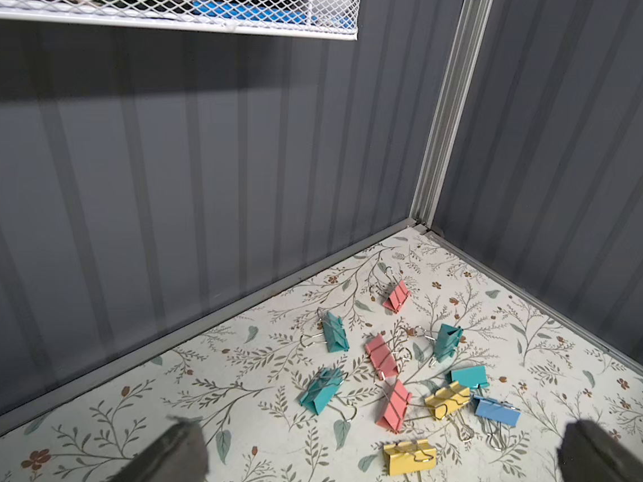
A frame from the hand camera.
Prompt: Which way, and how far, should the hand shift sideways to be centered on the blue clip at pixel (327,382)? Round it. Reply in plain English.
Response: For the blue clip at pixel (327,382): 6 cm left.

Prompt: Which way, and how far, should the hand shift sideways to be centered on the pale yellow clip at pixel (413,457)? Round it. Reply in plain English.
Response: For the pale yellow clip at pixel (413,457): 4 cm right.

Prompt: how far ahead of the gripper tips is the pale yellow clip at pixel (413,457) along its axis
Round it. Reply in plain English.
Response: 18 cm from the fingertips.

Prompt: How much farther forward along the gripper's pointing direction is the blue clip at pixel (327,382) than the fingertips? Round it. Reply in plain English.
Response: 24 cm from the fingertips.

